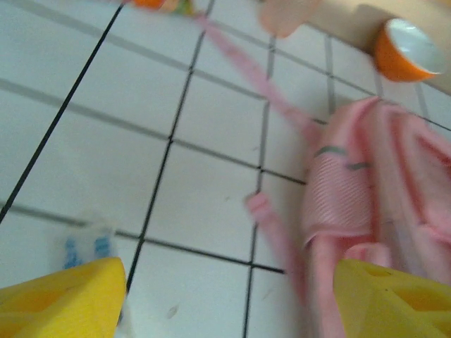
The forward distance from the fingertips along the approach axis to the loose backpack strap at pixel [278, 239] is 14.5 cm.
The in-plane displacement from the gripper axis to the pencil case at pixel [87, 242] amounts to 10.6 cm to the left and 7.1 cm down.
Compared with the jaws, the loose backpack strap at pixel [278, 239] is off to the right.
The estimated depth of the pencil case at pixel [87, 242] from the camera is 21.1 cm.
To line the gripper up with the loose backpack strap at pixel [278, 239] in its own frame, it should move 5.1 cm to the right and 10.9 cm down.
